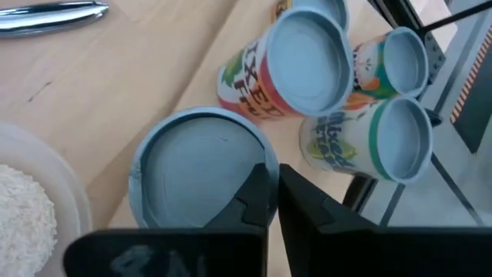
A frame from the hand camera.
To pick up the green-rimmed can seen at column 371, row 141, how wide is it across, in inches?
2.0 in
